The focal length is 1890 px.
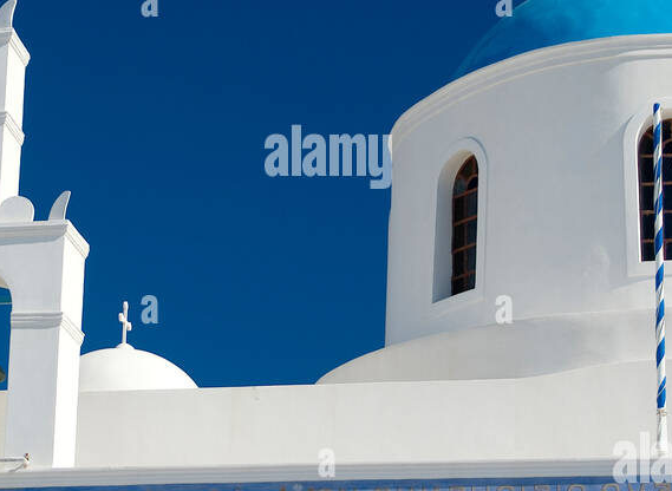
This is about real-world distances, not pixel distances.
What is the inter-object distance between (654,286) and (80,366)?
7.78m

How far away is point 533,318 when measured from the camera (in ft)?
53.0

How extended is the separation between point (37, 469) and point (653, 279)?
5539mm

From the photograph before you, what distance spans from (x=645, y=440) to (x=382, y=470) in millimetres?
2524

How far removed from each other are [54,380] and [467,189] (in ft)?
17.4

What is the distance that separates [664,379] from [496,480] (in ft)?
5.38

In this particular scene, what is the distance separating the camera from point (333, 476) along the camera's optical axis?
43.3 ft

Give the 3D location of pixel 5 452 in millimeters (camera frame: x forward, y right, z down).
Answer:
(13706, -2390, 1497)

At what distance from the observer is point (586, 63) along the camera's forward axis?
16.9m

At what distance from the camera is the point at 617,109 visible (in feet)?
54.6

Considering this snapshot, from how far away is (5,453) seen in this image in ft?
45.0

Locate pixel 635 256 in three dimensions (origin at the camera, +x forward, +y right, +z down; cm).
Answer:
(1606, 254, 9)

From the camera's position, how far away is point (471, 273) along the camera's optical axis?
17.2m

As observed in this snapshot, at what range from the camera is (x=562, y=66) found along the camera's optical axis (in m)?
17.0

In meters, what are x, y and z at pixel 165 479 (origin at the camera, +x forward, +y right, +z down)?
(13.35, -1.20, 1.65)

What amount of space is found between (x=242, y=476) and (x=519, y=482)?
1.93 metres

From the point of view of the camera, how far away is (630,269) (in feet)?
52.5

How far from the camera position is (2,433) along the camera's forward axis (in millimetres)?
15159
